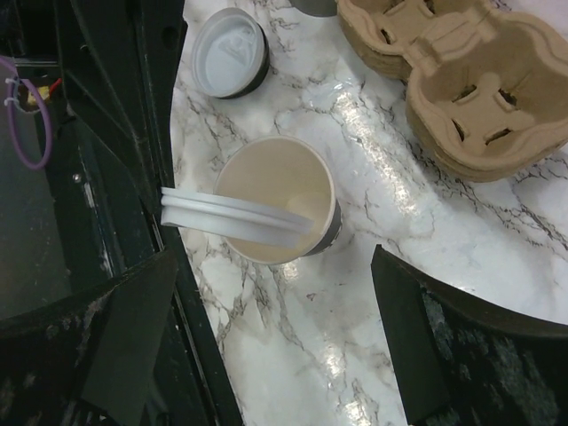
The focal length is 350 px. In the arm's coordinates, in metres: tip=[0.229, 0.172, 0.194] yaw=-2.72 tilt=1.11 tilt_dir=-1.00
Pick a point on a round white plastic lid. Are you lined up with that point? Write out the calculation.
Round white plastic lid: at (227, 52)
Going straight down, the gripper lands at: (340, 277)
Offset right in the picture ≈ -0.107 m
Offset up in the picture ≈ 0.243 m
Picture right, in the arm's axes = (cos(yaw), sin(yaw)) = (cos(-2.72), sin(-2.72)) = (-0.912, -0.409)
Picture up, in the arm's axes = (-sin(yaw), cos(yaw)) = (0.409, -0.912)
Move = offset right * picture right + offset up * picture up = -0.107 * (-0.912, -0.409) + 0.243 * (0.409, -0.912) = (0.197, -0.178) m
Goal = tip + move = (0.229, 0.172) + (0.197, -0.178) = (0.426, -0.006) m
Length of the move = sqrt(0.197^2 + (-0.178)^2) = 0.266 m
Lined up (within 0.02 m)? 0.266 >= 0.02, so no
